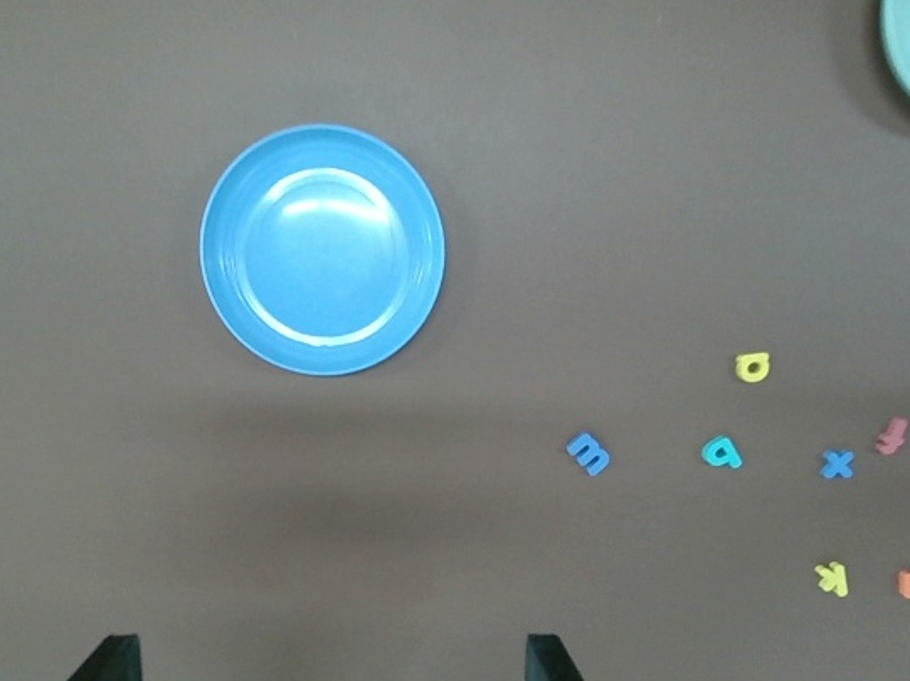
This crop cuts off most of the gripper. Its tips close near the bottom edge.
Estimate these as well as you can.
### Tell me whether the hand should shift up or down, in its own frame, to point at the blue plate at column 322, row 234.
The gripper should go up.

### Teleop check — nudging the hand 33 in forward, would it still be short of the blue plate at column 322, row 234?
no

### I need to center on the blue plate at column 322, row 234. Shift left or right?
The answer is left.

